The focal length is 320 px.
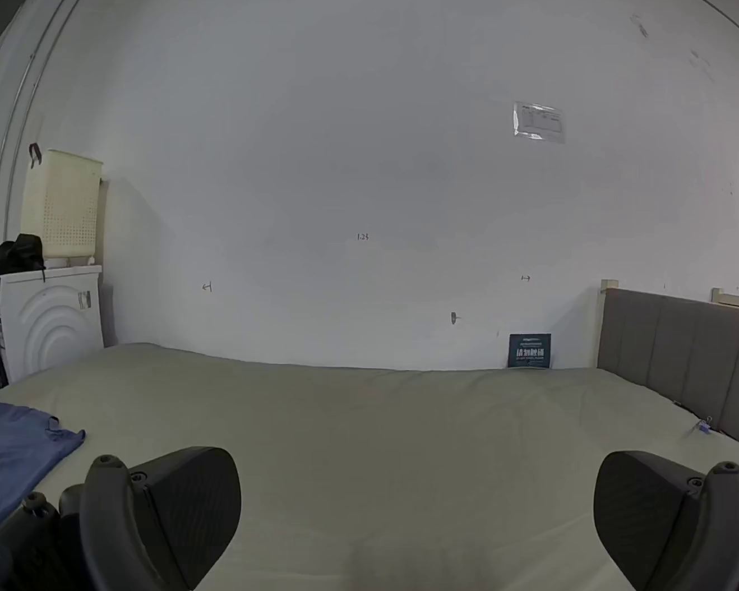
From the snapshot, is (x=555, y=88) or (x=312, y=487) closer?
(x=312, y=487)

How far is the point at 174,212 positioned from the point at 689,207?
237.4 centimetres

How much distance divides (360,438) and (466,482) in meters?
0.24

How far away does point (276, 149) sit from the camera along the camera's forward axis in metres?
1.12

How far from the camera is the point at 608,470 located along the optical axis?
0.216 feet

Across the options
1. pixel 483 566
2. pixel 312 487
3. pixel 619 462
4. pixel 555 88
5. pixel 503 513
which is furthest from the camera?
pixel 555 88

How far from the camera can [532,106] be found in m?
1.01

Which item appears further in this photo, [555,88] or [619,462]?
[555,88]

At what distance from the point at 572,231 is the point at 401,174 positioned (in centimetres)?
69.8

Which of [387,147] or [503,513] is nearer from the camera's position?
[503,513]

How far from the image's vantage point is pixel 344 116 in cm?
108.5

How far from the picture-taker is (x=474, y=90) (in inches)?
40.45

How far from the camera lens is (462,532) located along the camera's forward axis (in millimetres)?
348

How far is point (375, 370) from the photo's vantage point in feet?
3.56

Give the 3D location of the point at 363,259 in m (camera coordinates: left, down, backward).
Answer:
(0.022, -0.126, -1.131)

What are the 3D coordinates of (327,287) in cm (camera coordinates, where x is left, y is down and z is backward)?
(15.4, -2.7, -115.2)

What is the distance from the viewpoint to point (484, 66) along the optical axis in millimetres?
1010

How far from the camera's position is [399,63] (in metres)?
1.04

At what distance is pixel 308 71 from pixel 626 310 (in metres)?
1.50

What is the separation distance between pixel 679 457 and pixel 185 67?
7.169ft

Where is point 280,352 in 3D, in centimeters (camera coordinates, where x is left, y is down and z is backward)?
(34.7, 21.6, -119.1)

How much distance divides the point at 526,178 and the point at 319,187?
77.4 cm

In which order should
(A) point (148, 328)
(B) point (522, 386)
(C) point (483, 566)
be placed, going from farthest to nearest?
(A) point (148, 328), (B) point (522, 386), (C) point (483, 566)
